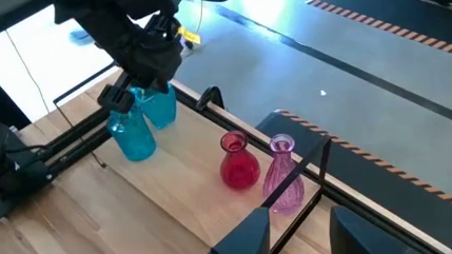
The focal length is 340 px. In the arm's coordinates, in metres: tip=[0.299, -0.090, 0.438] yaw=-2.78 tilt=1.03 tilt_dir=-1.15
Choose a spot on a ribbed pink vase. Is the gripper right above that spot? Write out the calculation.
Ribbed pink vase: at (288, 203)
Going straight down, the gripper lands: below the picture
Error right in the picture: about -0.016 m
Error up in the picture: about 0.234 m
Picture right, in the arm's axes = (cos(yaw), sin(yaw)) = (cos(-2.78), sin(-2.78)) = (-0.935, -0.354)
Picture up, in the arm's axes = (-sin(yaw), cos(yaw)) = (0.354, -0.935)
Move = error right * picture right + error up * picture up = -0.016 * (-0.935, -0.354) + 0.234 * (0.354, -0.935) = (0.098, -0.213) m
New position = tip + move = (0.299, -0.090) + (0.098, -0.213) = (0.397, -0.303) m
Distance to move = sqrt(0.098^2 + (-0.213)^2) = 0.234 m
Lined up (within 0.02 m)? 0.234 >= 0.02, so no
